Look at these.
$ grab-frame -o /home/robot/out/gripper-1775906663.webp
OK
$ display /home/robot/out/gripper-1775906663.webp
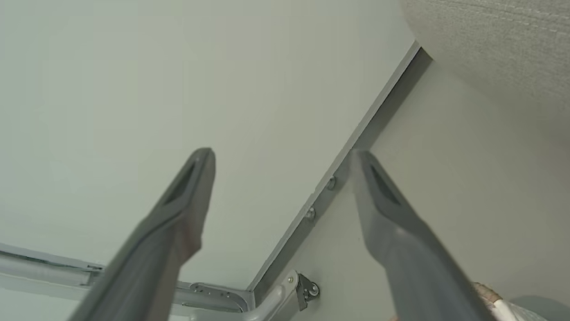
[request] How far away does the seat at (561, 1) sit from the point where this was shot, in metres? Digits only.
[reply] 0.189
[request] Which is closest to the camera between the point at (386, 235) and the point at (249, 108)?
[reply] point at (386, 235)
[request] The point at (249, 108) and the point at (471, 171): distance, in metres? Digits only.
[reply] 0.427
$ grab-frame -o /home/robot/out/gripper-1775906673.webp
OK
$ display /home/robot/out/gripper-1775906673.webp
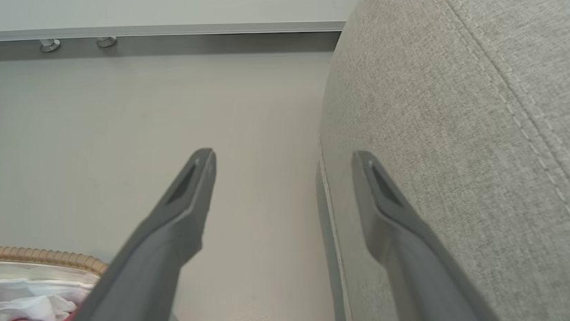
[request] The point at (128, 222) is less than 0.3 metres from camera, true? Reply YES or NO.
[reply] NO
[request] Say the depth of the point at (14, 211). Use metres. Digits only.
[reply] 0.458
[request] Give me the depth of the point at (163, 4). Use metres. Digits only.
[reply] 0.534
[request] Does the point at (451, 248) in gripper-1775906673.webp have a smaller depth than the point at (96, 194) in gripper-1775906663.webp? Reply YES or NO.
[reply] YES
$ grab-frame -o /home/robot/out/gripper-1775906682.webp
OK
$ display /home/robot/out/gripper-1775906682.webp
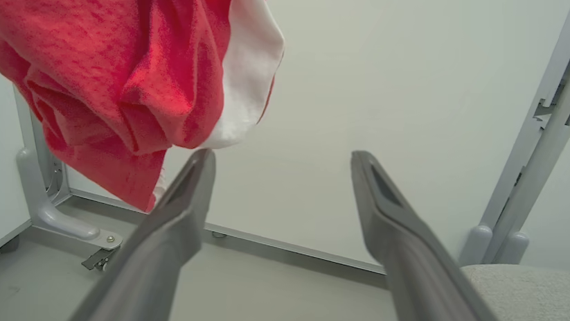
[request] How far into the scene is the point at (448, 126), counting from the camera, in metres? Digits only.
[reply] 0.635
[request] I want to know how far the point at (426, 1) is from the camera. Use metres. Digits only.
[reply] 0.548
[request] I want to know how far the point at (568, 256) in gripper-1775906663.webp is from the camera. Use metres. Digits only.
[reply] 0.438
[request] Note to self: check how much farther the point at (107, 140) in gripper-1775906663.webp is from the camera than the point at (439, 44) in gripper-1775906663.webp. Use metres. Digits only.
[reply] 0.339
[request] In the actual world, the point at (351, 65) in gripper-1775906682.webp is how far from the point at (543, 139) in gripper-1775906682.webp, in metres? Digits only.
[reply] 0.372
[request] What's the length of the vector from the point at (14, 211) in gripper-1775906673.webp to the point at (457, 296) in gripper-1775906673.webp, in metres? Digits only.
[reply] 0.569
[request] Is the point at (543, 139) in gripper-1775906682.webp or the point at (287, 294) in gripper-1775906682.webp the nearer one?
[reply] point at (543, 139) in gripper-1775906682.webp
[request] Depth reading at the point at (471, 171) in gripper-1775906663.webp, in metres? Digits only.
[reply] 0.590
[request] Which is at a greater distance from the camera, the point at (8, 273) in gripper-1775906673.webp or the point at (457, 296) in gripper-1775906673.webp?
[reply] point at (8, 273) in gripper-1775906673.webp
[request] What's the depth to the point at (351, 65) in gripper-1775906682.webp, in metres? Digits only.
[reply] 0.617
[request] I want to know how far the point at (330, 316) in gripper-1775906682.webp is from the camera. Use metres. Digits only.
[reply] 0.754
